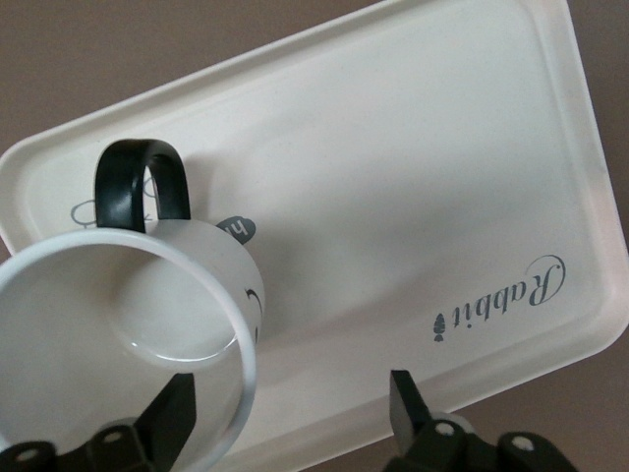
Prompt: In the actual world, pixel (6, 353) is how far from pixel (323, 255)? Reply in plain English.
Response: The distance from pixel (6, 353) to pixel (323, 255) is 14.0 centimeters.

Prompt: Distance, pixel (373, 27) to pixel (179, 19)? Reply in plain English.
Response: From pixel (373, 27) to pixel (179, 19) it is 9.9 centimeters.

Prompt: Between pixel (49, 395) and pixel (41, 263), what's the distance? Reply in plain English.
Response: The Euclidean distance from pixel (49, 395) to pixel (41, 263) measures 5.6 centimeters.

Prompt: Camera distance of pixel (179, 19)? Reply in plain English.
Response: In this image, the depth of pixel (179, 19) is roughly 19.0 centimeters.

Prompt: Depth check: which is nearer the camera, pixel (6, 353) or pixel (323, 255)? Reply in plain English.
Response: Checking pixel (6, 353) against pixel (323, 255), the one with less depth is pixel (6, 353).

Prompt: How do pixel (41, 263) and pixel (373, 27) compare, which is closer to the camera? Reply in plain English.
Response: Between pixel (373, 27) and pixel (41, 263), the nearer to the camera turns out to be pixel (41, 263).

